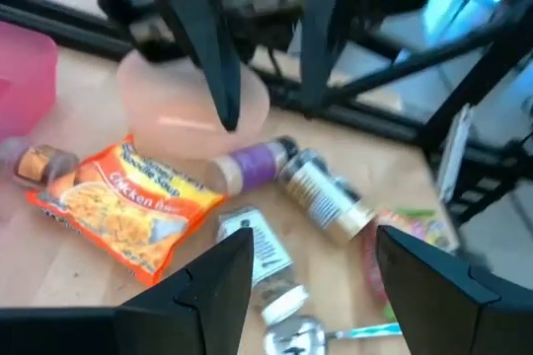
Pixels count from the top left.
From the camera's perspective, if the gripper moves sideways to knock the purple-lidded jar seen at (252, 167) aside, is the gripper side farthest from the purple-lidded jar seen at (252, 167) its right or left?
=> right
Someone faces the lens and wants the orange noodle packet seen at (127, 208). Starting from the labelled jar seen at (330, 198), which way should they reach, their left or right?
=> right
If the camera panned left, would the orange noodle packet seen at (127, 208)'s distance from the centre of the view grow?
=> no
Suppose the gripper grabbed at its current spot and missed the purple-lidded jar seen at (252, 167); from the camera's view, was the miss to the left or right of the purple-lidded jar seen at (252, 167)?
=> right
